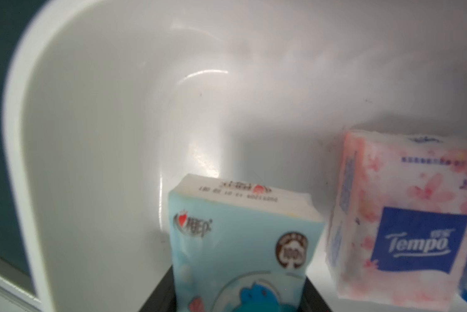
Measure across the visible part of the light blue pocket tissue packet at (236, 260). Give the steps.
True span ≈ 4.3 cm
Edge pixels: (172, 260), (311, 260)
Span in the image = 311 - 172 = 139 px
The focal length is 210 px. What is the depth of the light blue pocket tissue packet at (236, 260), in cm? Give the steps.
Distance from the camera = focal length · true span / span in the image = 210 · 4.3 / 139 = 6.5 cm
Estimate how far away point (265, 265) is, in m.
0.063
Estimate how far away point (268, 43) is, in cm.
9.7
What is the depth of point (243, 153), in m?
0.119
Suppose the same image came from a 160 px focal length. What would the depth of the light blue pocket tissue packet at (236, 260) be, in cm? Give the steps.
Distance from the camera = focal length · true span / span in the image = 160 · 4.3 / 139 = 4.9 cm
